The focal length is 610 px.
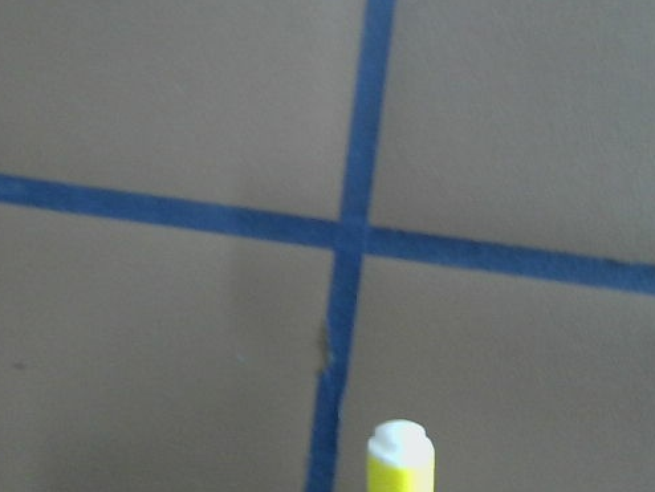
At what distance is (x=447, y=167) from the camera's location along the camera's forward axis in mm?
207

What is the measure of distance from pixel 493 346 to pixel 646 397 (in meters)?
0.053

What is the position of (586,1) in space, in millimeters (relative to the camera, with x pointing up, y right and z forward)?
(83, 88, 202)

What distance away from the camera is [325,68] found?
20.9 cm

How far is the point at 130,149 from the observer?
0.215 meters

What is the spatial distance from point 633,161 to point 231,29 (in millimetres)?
144

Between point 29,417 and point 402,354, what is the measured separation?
132 millimetres

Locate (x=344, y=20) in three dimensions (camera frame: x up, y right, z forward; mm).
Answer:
(78, 6, 208)

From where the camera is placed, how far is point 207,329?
21.4 centimetres

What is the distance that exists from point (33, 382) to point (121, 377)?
31 mm

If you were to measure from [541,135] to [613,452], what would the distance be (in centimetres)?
10.9

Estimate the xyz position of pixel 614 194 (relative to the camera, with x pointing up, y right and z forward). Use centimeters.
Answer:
(1.7, 9.7, 20.3)

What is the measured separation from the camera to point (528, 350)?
0.677ft

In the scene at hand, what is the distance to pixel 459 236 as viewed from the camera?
8.15 inches

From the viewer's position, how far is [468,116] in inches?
8.11

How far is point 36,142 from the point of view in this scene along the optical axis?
21.7 centimetres

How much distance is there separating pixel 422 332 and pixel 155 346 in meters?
0.092

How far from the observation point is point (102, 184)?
0.708 ft
